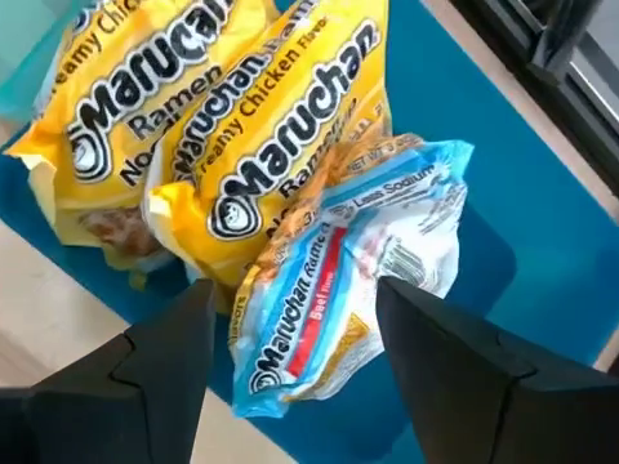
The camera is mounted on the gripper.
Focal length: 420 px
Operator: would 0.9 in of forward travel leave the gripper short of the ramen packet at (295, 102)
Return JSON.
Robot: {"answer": true}
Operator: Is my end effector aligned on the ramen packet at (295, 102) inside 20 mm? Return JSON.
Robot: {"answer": false}
